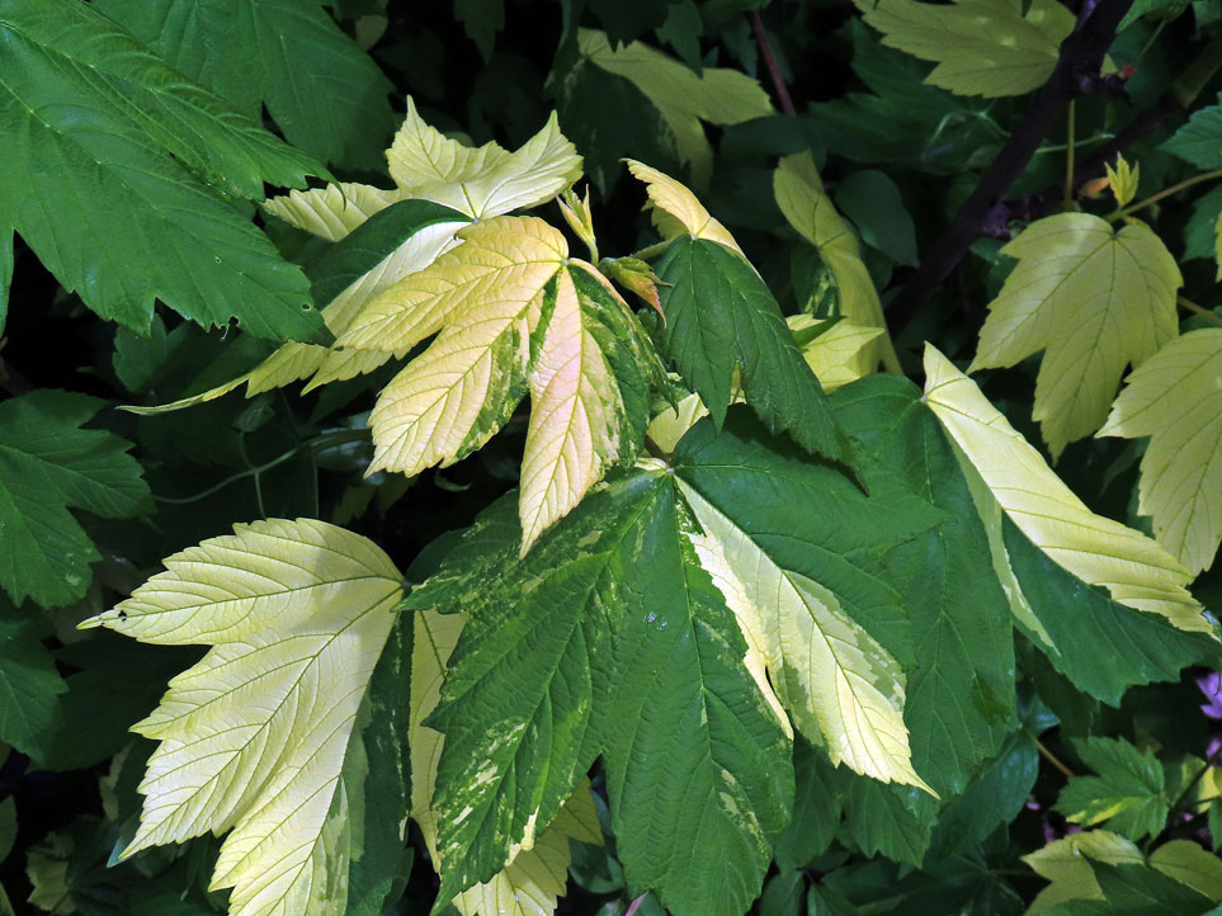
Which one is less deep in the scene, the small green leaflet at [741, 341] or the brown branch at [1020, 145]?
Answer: the small green leaflet
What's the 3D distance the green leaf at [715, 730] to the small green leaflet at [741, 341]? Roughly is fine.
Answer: 86 millimeters
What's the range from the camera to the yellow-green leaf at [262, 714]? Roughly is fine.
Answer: 341 millimeters
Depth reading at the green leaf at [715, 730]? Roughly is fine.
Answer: 310 millimeters
